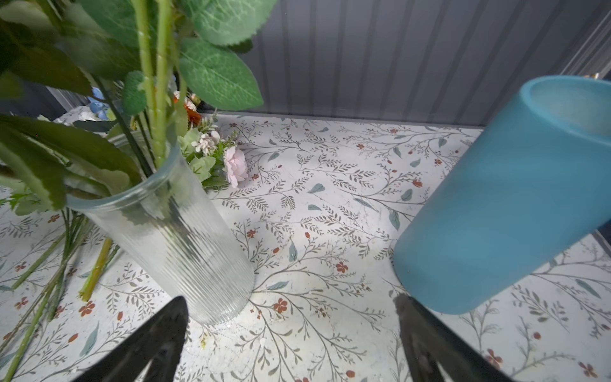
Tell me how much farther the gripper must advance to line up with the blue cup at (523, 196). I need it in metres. About 0.052 metres.
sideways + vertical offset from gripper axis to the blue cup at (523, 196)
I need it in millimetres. Right by 137 millimetres; up by 25 millimetres.
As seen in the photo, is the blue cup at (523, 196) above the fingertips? Yes.
